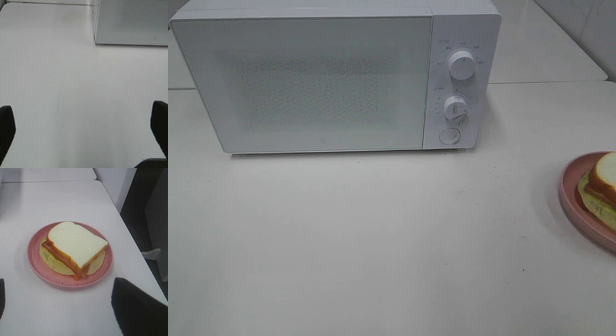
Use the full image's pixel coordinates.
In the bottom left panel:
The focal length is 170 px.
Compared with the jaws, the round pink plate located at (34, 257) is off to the left.
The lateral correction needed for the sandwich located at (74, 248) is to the right.
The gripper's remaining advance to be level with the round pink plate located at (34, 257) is 293 millimetres.
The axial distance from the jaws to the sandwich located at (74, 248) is 269 millimetres.
